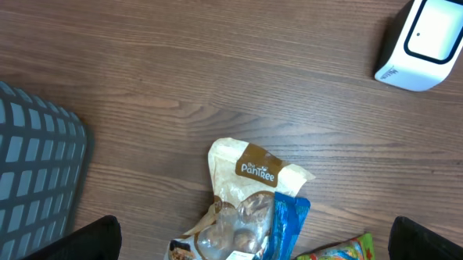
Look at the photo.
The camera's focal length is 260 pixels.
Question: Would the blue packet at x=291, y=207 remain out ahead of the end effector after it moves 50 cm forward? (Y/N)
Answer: N

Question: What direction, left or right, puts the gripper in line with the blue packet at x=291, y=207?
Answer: Right, judging by the image.

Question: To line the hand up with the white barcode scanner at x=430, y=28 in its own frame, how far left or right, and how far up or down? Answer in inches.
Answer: Go 9.9 in right and 2.4 in up.

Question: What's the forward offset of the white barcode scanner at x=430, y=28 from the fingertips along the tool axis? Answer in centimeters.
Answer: Around 31.7 cm to go.

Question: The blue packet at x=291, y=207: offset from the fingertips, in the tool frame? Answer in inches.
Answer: Move 2.4 in right, 7.2 in down and 8.9 in forward.

